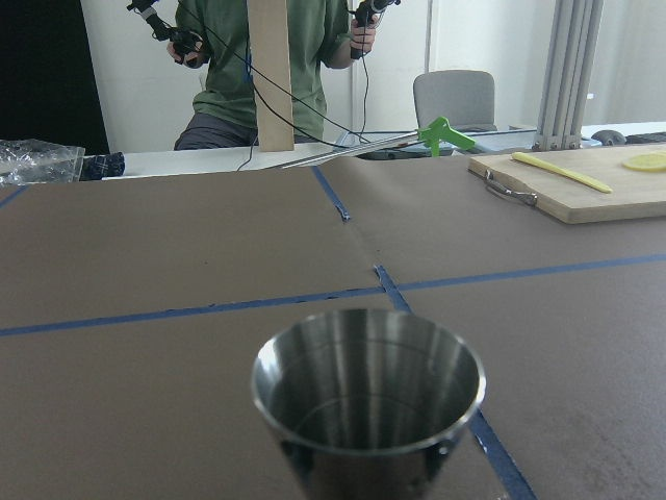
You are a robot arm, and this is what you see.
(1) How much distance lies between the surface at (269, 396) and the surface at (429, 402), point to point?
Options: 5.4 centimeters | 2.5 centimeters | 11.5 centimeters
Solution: 5.4 centimeters
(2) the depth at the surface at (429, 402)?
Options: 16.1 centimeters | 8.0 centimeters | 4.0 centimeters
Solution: 16.1 centimeters
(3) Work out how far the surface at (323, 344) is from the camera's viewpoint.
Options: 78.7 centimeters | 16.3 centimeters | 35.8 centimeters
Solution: 16.3 centimeters
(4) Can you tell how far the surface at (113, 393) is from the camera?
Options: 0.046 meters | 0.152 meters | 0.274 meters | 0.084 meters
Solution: 0.274 meters
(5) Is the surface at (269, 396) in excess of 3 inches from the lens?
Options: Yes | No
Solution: Yes
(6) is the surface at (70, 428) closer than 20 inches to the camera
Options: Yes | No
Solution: Yes
